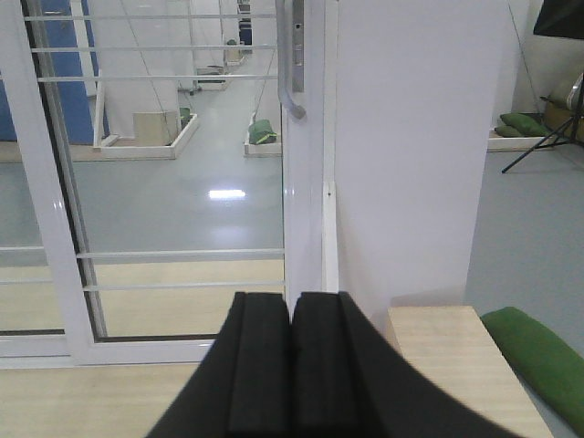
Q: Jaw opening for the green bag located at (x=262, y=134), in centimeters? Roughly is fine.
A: Around 6 centimeters
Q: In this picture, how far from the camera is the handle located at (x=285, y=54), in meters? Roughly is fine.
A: Around 1.02 meters
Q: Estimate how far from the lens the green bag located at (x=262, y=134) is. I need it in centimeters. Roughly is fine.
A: Around 114 centimeters
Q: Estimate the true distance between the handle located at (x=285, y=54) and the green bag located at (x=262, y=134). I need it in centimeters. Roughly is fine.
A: Around 21 centimeters
